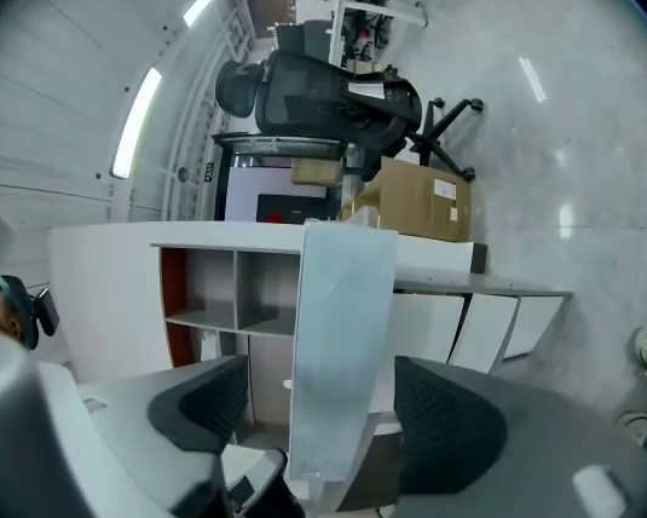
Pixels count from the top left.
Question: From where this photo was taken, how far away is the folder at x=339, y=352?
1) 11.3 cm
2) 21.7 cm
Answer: 1

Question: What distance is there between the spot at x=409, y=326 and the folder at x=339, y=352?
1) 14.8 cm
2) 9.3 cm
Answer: 1

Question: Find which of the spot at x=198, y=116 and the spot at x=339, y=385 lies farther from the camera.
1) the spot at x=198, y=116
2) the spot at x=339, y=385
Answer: 1

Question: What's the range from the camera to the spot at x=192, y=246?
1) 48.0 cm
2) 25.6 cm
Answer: 1

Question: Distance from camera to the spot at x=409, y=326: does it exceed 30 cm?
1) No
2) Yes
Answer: 1

